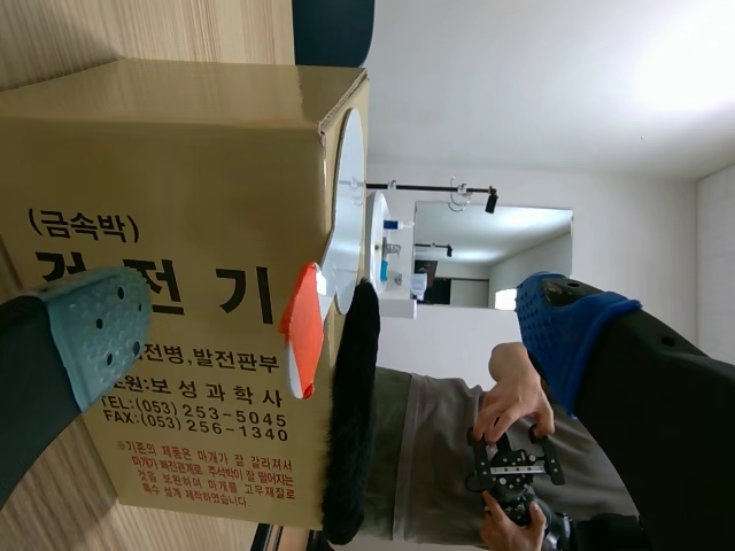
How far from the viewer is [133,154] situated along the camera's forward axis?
11.2 centimetres

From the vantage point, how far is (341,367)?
0.529 ft

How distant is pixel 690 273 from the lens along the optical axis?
7.904 ft

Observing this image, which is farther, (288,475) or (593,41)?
(593,41)

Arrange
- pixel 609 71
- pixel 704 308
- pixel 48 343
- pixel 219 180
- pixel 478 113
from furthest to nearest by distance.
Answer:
pixel 704 308, pixel 478 113, pixel 609 71, pixel 219 180, pixel 48 343

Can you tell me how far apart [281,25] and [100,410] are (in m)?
0.380

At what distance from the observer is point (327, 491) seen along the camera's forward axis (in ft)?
0.580

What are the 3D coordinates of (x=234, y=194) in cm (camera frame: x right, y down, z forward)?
(-3.6, -2.0, 11.6)

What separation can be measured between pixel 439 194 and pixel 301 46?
6.954 feet

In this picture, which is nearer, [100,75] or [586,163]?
[100,75]

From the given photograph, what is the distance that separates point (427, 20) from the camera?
1442 mm

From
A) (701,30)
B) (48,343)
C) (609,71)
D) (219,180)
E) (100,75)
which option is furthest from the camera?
(609,71)

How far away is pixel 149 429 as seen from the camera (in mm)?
172

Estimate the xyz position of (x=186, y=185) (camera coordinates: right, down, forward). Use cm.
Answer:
(-4.8, -2.3, 11.5)

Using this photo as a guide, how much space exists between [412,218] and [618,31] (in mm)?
1408

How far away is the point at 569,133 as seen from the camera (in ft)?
6.849

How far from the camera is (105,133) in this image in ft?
0.361

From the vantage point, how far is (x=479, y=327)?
8.355 feet

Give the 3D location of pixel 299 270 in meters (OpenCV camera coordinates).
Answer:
(-0.021, -0.001, 0.128)

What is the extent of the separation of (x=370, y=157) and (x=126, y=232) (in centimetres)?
253.8

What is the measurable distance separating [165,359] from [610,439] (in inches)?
5.25

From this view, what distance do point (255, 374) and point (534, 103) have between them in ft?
6.569

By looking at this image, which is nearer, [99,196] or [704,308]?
[99,196]
